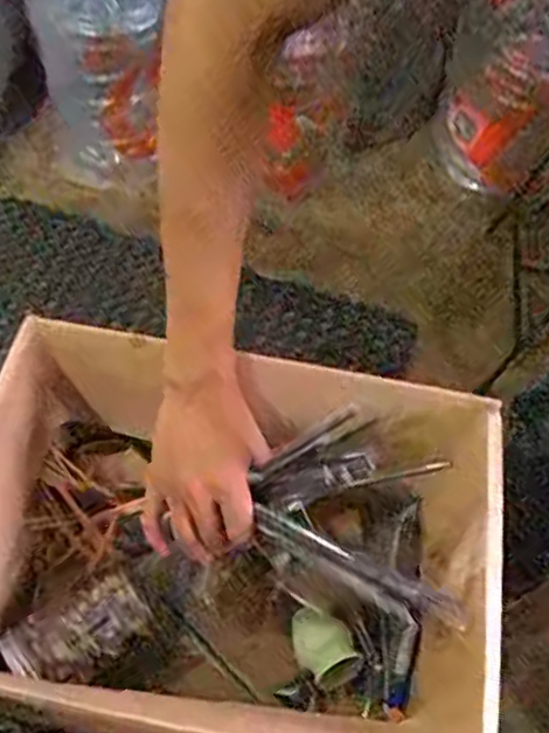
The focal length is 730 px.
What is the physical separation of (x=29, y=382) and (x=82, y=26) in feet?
2.968

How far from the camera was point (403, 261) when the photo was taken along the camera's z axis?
59.70 inches

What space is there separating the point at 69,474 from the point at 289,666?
291 mm

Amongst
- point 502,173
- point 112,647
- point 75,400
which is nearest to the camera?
point 112,647

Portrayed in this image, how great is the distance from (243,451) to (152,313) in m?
0.953

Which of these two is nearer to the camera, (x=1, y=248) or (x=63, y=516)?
(x=63, y=516)

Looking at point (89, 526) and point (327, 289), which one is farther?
point (327, 289)

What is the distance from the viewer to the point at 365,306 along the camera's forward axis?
4.969 feet

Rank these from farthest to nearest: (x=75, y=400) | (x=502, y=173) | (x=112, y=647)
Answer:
(x=502, y=173) > (x=75, y=400) > (x=112, y=647)

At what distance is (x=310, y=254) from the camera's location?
1.447 m

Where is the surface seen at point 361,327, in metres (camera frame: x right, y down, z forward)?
(0.169, -0.073, 1.498)

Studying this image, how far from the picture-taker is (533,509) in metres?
0.853

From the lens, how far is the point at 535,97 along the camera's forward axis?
141.0cm

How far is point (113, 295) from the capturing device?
1506 mm

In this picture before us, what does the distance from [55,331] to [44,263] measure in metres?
0.958

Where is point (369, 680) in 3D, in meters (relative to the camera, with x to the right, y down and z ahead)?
(0.087, 0.291, 0.664)

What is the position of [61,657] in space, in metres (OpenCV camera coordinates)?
(-0.188, 0.257, 0.613)

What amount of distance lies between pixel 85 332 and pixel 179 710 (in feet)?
1.041

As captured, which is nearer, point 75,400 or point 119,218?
point 75,400

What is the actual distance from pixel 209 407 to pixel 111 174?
1157mm

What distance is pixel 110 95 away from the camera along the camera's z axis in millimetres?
1474

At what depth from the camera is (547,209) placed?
149.5cm

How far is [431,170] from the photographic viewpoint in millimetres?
1448
